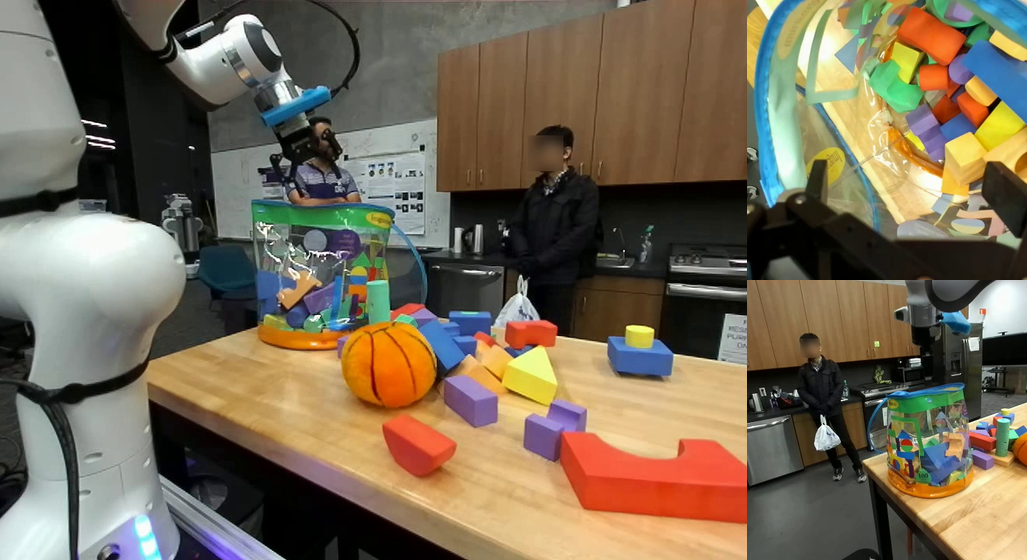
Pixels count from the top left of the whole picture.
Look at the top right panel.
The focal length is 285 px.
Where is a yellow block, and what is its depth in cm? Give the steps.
Pixel: (999, 124)
Edges: (987, 118), (1008, 139)
Size in the image = sqrt((1008 - 987)**2 + (139 - 118)**2) = 30 px
Physical size ~ 3.4 cm
Distance from the camera = focal length * physical size / size in the image = 285 * 3.4 / 30 = 32.3 cm
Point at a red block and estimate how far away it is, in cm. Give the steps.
Pixel: (931, 34)
Edges: (904, 21), (957, 53)
Size in the image = sqrt((957 - 904)**2 + (53 - 21)**2) = 62 px
Physical size ~ 7.6 cm
Distance from the camera = focal length * physical size / size in the image = 285 * 7.6 / 62 = 34.9 cm
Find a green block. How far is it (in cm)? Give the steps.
Pixel: (896, 87)
Edges: (875, 66), (915, 108)
Size in the image = sqrt((915 - 875)**2 + (108 - 66)**2) = 58 px
Physical size ~ 8.7 cm
Distance from the camera = focal length * physical size / size in the image = 285 * 8.7 / 58 = 42.8 cm
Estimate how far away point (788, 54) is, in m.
0.268
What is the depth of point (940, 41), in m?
0.343
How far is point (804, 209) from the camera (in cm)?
10.7
